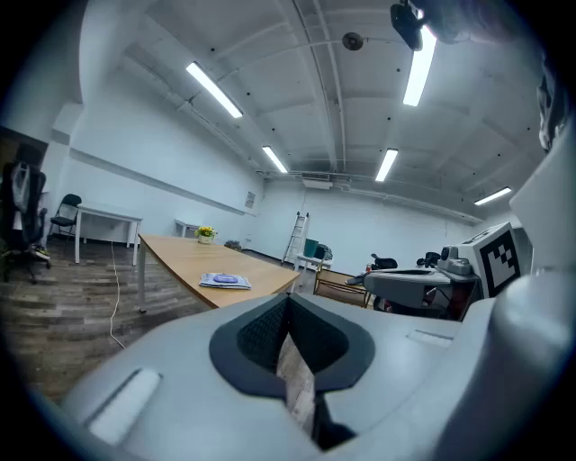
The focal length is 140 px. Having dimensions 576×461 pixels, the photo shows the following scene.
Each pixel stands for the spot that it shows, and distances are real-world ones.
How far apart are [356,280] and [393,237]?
3.139 meters

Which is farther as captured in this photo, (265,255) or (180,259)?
(265,255)

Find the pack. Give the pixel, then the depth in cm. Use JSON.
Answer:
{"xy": [225, 281], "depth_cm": 53.3}

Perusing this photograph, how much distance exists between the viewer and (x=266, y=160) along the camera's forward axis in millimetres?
4211

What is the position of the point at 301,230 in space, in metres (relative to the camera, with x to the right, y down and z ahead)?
(0.468, 0.122, 4.493)

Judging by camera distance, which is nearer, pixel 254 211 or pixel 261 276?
pixel 261 276

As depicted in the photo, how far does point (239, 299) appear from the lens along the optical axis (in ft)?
1.543

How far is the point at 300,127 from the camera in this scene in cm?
268.8

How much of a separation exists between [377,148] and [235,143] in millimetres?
3617

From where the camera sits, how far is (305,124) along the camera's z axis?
2583 mm

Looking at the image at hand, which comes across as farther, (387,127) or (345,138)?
(345,138)

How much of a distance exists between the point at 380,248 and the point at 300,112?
13.482 ft

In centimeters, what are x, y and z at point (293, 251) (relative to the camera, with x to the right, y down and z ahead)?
(22.7, 84.5, 445.7)

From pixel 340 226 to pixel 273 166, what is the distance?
3031mm

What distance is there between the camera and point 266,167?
4.458m

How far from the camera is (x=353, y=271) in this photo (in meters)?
3.715

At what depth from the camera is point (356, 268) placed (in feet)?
12.115

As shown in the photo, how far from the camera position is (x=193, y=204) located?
2988 mm
